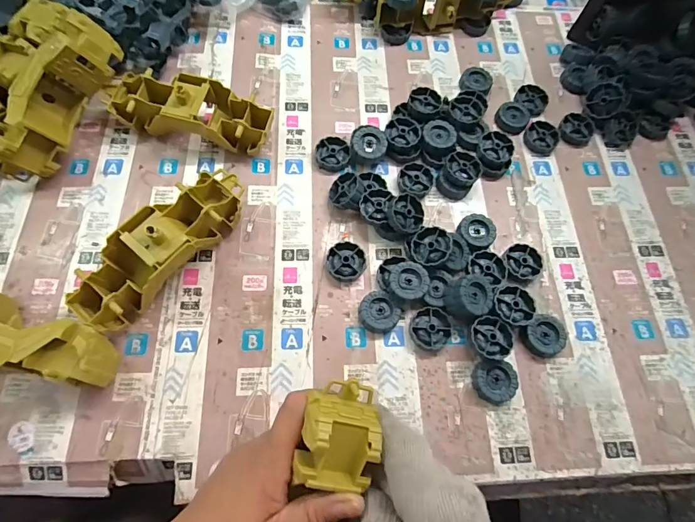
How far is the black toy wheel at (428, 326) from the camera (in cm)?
37.8
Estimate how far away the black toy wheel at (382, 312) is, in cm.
38.0
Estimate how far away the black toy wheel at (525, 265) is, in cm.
40.6
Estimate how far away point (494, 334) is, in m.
0.360
